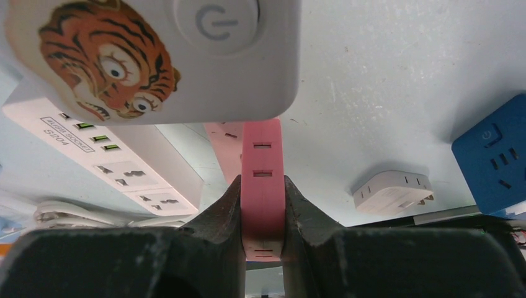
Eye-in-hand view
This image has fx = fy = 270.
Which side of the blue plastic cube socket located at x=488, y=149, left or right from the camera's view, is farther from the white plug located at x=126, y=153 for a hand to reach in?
Right
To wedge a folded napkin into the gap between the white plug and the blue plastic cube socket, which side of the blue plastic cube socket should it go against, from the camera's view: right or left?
Left
